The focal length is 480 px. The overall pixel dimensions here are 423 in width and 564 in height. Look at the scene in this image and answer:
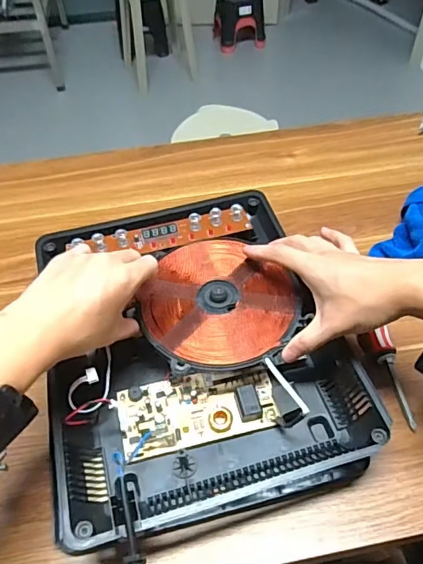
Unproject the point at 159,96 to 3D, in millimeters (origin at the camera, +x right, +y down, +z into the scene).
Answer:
(-277, -993, 2654)

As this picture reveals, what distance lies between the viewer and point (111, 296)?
0.390 m

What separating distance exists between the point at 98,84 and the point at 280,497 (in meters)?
2.473

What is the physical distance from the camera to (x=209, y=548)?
1.294 ft

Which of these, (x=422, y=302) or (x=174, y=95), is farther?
(x=174, y=95)

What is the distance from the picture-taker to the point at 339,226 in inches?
24.76

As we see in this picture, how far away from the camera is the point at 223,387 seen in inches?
18.06

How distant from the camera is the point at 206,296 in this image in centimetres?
47.2

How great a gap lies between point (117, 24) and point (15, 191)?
213.6 centimetres

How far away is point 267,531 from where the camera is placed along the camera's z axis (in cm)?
39.8

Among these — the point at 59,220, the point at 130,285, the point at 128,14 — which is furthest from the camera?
the point at 128,14

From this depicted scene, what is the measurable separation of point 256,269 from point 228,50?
2.548 m

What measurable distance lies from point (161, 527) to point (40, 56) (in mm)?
2407

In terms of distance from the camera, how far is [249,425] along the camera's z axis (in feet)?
1.415

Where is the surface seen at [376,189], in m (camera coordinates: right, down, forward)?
(0.232, -0.130, 0.683)

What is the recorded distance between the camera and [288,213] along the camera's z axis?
2.145 feet

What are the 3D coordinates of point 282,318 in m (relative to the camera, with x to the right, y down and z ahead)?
(0.067, 0.035, 0.457)

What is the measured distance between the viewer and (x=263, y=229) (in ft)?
1.932

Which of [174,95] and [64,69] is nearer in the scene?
[64,69]

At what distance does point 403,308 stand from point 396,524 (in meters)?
0.184

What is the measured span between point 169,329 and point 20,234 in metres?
0.298

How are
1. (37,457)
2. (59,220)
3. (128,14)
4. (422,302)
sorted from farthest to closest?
(128,14)
(59,220)
(37,457)
(422,302)

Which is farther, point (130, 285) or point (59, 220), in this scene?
point (59, 220)
